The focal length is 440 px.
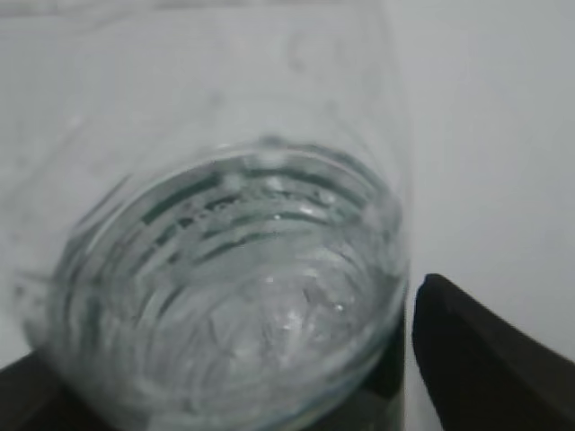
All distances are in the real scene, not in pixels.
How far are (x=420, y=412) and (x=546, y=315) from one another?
5.8cm

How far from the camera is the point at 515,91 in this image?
258 mm

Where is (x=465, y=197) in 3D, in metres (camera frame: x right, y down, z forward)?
(0.080, -0.001, 0.202)

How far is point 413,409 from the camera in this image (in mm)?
140

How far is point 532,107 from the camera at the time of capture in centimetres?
24.6

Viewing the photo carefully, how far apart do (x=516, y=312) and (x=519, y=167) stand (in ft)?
0.27

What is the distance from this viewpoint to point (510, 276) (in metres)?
0.17

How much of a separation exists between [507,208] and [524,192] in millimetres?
14

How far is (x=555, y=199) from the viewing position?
0.20m

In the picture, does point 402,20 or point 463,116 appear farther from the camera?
point 402,20

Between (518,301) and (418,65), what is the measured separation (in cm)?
18.3

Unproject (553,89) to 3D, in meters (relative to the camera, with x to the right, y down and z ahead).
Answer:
(0.152, -0.063, 0.255)

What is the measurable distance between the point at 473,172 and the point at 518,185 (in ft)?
0.07

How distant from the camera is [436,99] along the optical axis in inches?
10.35

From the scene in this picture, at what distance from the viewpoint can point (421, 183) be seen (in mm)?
212

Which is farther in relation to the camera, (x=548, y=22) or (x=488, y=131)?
(x=548, y=22)

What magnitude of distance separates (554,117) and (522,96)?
0.02 meters

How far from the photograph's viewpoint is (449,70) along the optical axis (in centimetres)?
28.5

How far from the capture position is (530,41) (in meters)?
0.30

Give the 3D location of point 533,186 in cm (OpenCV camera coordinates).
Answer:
(11.1, -0.6, 20.2)
